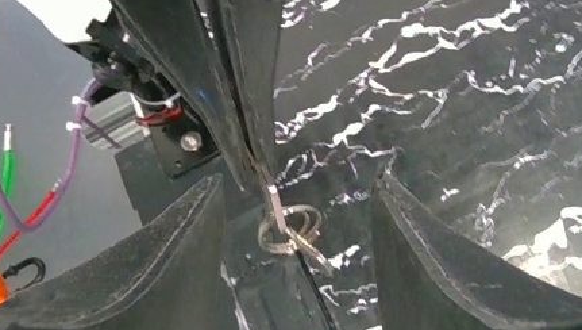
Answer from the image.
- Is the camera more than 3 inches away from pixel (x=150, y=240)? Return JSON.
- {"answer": true}
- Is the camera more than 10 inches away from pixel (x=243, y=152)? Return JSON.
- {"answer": false}
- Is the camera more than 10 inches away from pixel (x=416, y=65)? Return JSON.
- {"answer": true}
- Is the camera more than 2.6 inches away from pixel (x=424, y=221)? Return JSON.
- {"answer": true}
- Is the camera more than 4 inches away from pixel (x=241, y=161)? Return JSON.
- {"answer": true}
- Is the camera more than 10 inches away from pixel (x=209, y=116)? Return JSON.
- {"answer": false}
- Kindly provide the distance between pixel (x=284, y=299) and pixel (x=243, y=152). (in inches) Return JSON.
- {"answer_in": 12.8}
